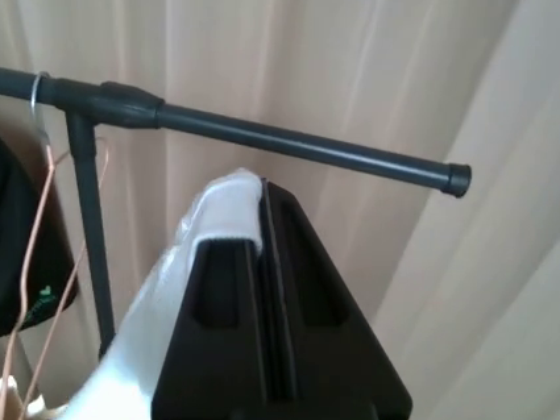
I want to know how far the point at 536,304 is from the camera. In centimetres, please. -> 75.0 cm.
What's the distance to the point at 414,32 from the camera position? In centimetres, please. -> 52.8 cm.
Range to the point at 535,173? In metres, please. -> 0.608 m.
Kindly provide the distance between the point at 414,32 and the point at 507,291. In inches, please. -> 17.8 in.
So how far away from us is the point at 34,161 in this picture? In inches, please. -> 27.1 in.
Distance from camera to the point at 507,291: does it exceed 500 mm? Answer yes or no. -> Yes.
